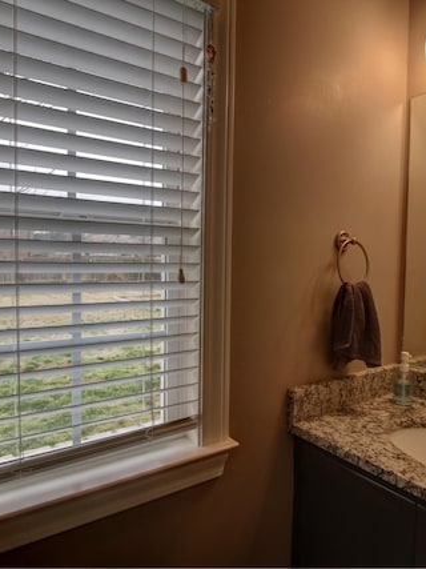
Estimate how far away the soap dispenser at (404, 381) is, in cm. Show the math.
Opposite edges: (403, 351), (402, 405)
Actual size ≈ 20.4 cm
Size in the image = √((403 − 402)² + (405 − 351)²) = 54 px
Focal length ≈ 370 px
Distance = focal length × actual size / size in the image = 370 × 20.4 / 54 = 139.8 cm
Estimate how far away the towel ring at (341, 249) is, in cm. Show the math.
Opposite edges: (345, 231), (345, 281)
Actual size ≈ 17.9 cm
Size in the image = 281 − 231 = 50 px
Distance = focal length × actual size / size in the image = 370 × 17.9 / 50 = 132.5 cm
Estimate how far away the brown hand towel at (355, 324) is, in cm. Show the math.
Opposite edges: (365, 281), (368, 367)
Actual size ≈ 29.2 cm
Size in the image = √((368 − 365)² + (367 − 281)²) = 86 px
Distance = focal length × actual size / size in the image = 370 × 29.2 / 86 = 125.6 cm
